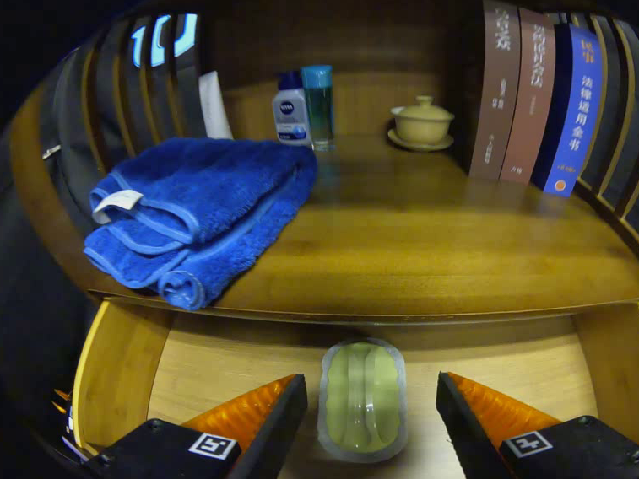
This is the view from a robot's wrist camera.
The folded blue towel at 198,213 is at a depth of 6 inches.
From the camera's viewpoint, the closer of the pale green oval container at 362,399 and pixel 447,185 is the pale green oval container at 362,399.
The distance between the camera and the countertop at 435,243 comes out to 7 inches.
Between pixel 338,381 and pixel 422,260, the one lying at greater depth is pixel 338,381.
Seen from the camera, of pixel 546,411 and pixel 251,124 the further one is pixel 251,124.
